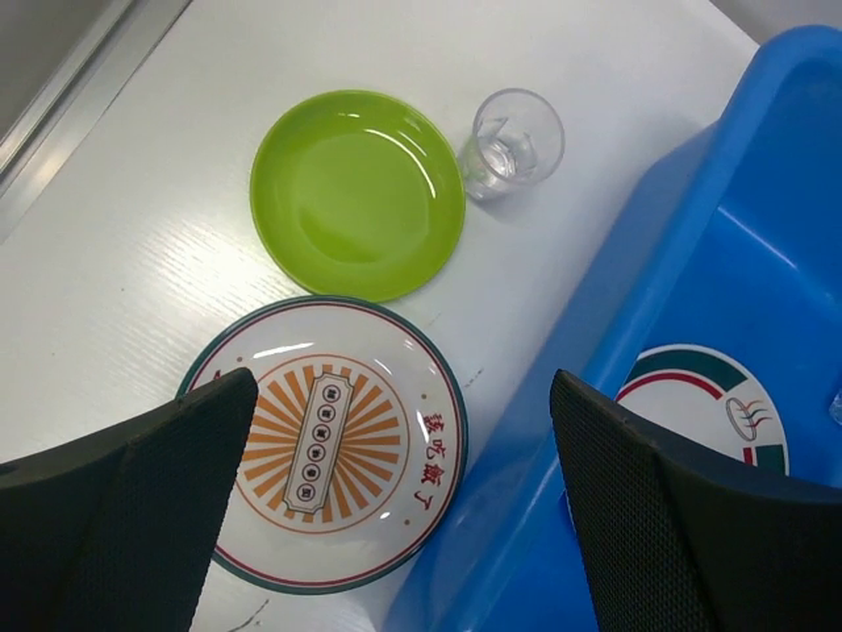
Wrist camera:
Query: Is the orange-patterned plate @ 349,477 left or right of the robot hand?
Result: left
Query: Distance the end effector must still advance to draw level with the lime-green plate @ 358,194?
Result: ~227 mm
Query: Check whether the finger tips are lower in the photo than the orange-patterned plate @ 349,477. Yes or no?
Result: no
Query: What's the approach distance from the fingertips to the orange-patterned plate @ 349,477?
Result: ~64 mm
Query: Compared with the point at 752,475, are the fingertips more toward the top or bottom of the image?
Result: top
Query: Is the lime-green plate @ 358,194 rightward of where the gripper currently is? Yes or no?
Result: no
